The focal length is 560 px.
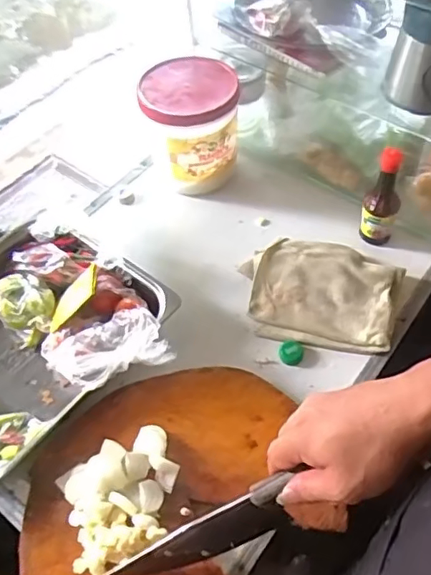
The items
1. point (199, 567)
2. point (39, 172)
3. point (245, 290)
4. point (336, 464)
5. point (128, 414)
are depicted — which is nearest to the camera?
point (336, 464)

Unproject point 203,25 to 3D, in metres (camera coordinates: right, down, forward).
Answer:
(-0.017, -0.384, 0.806)

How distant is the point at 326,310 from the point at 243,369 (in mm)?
130

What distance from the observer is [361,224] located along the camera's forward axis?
0.769m

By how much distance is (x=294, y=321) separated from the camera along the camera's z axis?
708 millimetres

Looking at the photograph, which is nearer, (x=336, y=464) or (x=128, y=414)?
(x=336, y=464)

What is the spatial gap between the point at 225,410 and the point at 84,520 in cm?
17.8

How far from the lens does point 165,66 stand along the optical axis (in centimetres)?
77.3

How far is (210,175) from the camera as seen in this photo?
2.680 ft

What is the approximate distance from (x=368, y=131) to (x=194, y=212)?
286mm

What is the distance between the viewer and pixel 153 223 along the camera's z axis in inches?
32.24

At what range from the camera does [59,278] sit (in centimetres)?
72.7

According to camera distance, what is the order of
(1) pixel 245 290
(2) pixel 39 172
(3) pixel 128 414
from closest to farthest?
(3) pixel 128 414
(1) pixel 245 290
(2) pixel 39 172

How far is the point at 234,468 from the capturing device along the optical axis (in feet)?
1.961

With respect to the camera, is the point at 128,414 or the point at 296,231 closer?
the point at 128,414

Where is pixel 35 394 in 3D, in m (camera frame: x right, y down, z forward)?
(-0.212, 0.126, 0.682)

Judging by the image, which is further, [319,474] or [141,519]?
[141,519]

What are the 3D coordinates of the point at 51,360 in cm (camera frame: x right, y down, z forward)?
(-18.7, 8.3, 65.9)

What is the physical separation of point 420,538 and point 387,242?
0.501 metres

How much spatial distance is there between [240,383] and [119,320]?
0.156 metres

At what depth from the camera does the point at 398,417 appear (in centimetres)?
41.5

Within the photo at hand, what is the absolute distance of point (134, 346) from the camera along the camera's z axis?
62.3cm

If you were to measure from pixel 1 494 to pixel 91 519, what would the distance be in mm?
114
